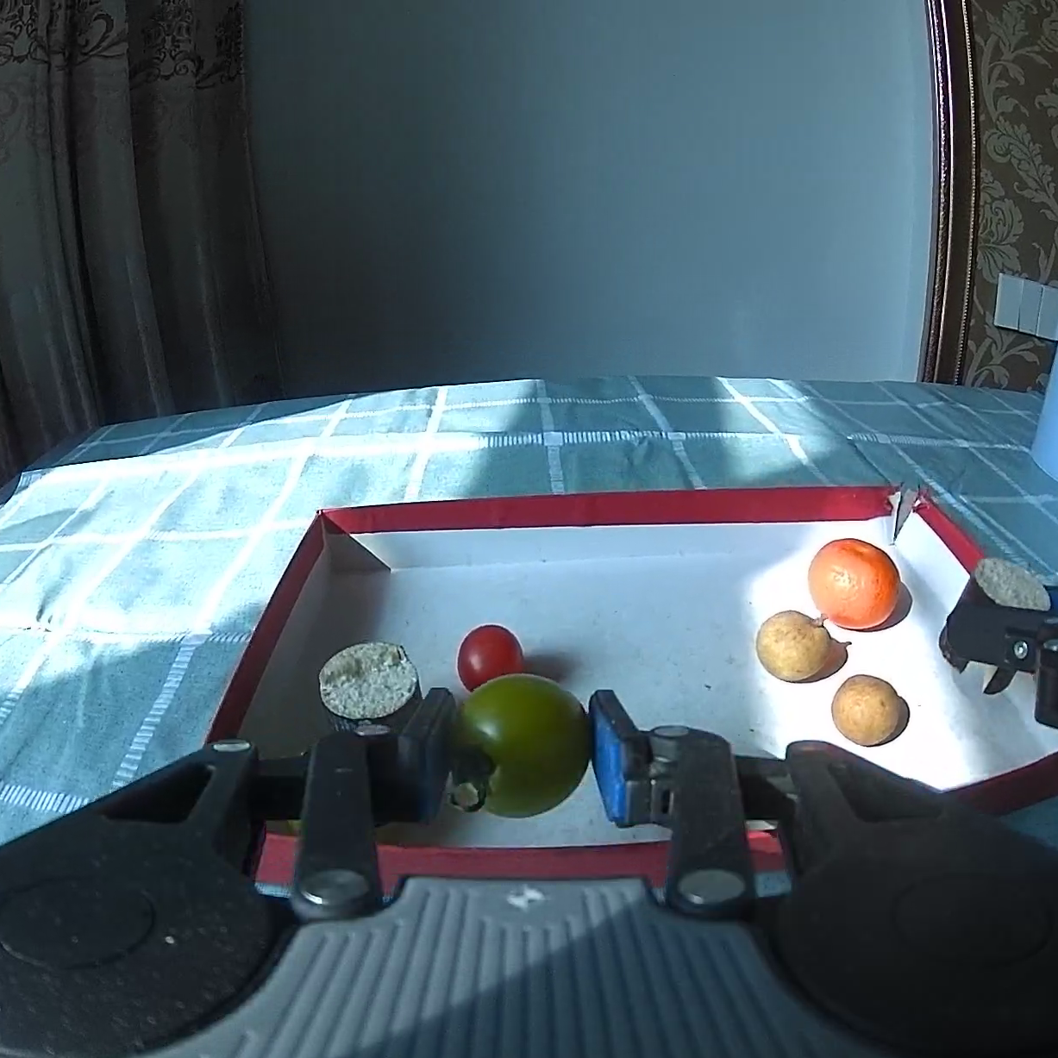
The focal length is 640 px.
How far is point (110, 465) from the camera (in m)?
0.464
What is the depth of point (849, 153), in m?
0.815
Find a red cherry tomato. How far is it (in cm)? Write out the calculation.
Location: (487, 655)
Endpoints: (457, 665), (518, 643)
Size in pixels = √((518 - 457)² + (665 - 643)²) = 65 px
Real size ≈ 2.4 cm
Depth = focal length × real size / size in pixels = 640 × 2.4 / 65 = 23.6 cm
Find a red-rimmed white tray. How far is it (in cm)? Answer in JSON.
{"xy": [645, 597], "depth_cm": 29.4}
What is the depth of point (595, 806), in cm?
19.6
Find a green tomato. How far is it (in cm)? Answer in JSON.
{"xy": [525, 722], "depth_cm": 13.3}
